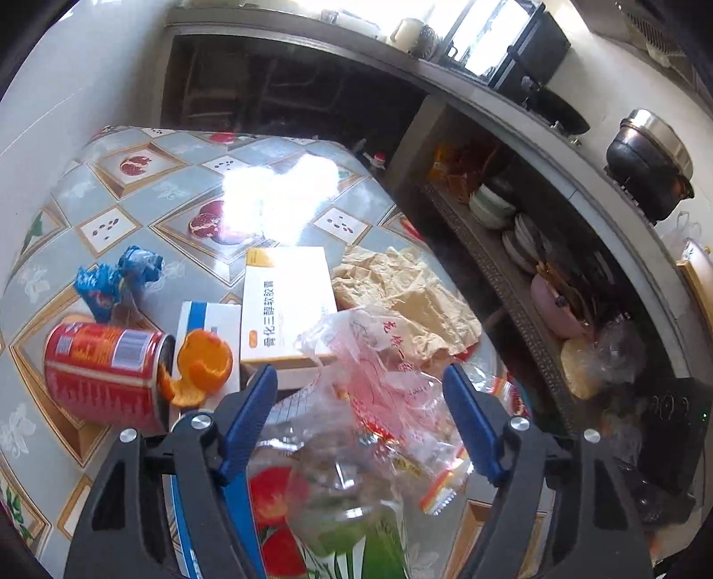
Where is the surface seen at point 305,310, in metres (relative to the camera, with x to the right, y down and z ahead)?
(-0.037, 0.007, 0.195)

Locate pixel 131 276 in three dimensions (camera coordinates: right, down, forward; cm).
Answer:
(-16.7, -1.8, 15.2)

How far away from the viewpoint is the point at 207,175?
0.314 meters

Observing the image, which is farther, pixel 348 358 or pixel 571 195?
pixel 571 195

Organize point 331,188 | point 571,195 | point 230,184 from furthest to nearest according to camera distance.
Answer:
point 571,195, point 331,188, point 230,184

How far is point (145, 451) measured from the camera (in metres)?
0.056

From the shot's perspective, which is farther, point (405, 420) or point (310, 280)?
point (310, 280)

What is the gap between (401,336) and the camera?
171 mm

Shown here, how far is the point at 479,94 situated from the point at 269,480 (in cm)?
93.5

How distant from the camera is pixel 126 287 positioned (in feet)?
0.496

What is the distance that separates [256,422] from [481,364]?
10.65 inches

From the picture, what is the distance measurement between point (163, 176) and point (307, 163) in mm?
242

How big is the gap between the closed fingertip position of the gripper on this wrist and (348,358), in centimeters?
3.4

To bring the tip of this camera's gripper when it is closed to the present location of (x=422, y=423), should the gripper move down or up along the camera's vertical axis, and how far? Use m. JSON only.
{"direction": "down", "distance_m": 0.047}

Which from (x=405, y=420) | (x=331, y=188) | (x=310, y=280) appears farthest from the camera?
(x=331, y=188)

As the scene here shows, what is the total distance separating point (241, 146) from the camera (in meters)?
0.396

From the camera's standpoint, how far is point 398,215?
0.419 metres

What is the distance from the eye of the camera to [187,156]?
32.6cm

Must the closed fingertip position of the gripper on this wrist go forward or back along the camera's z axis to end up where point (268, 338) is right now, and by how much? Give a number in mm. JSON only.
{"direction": "forward", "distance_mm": 45}

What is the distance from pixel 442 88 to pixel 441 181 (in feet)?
1.227

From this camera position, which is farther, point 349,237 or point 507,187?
point 507,187

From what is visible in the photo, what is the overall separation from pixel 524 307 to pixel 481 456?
28.33 inches

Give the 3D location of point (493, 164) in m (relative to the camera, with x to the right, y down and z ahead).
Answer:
(0.612, -0.605, 1.005)

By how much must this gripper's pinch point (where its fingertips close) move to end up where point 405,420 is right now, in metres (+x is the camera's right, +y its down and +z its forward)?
(0.031, 0.042, 0.031)

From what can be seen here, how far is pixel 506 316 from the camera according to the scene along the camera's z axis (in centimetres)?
73.1

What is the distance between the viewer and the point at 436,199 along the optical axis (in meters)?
0.903

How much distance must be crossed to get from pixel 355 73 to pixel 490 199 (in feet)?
2.804
